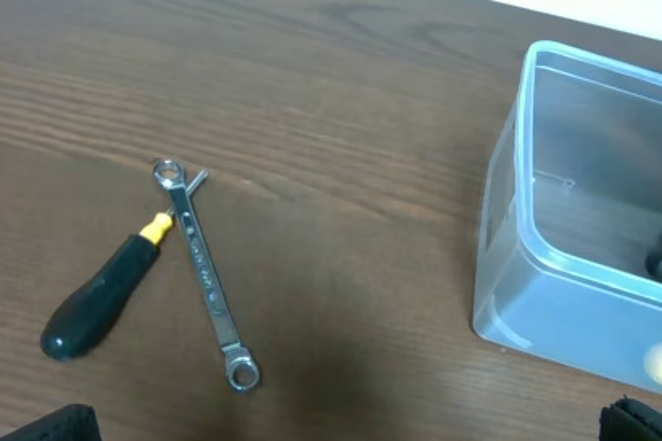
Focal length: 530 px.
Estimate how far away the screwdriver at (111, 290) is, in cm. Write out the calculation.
True size ~ 8.4 cm
Endpoints: (47, 355), (160, 242)
Apparent size = sqrt((160 - 47)**2 + (355 - 242)**2) = 160 px
Depth = focal length * true size / apparent size = 530 * 8.4 / 160 = 27.8 cm
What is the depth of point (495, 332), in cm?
29.1
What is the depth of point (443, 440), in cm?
27.0
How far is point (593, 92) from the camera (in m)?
0.34
